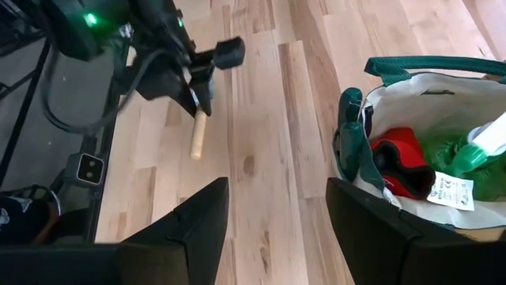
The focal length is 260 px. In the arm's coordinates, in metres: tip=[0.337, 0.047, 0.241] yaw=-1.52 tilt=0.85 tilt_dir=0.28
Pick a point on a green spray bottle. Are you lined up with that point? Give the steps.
Green spray bottle: at (474, 153)
Going straight down, the gripper lands at: (315, 241)
Gap right in the picture ≈ 0.120 m
Gap up in the picture ≈ 0.040 m
Picture right, in the arm's axes = (cos(yaw), sin(yaw)) = (cos(-1.52), sin(-1.52)) = (0.051, -0.999)
Picture up, in the arm's axes = (-sin(yaw), cos(yaw)) = (0.999, 0.051)
Move = gap right × picture right + gap up × picture up = 0.120 × (0.051, -0.999) + 0.040 × (0.999, 0.051) = (0.046, -0.118) m
Target = tip + move = (0.337, 0.047) + (0.046, -0.118) = (0.383, -0.071) m
Length of the move = √(0.046² + (-0.118)²) = 0.127 m
Lined up (within 0.02 m)? 0.127 ≥ 0.02, so no
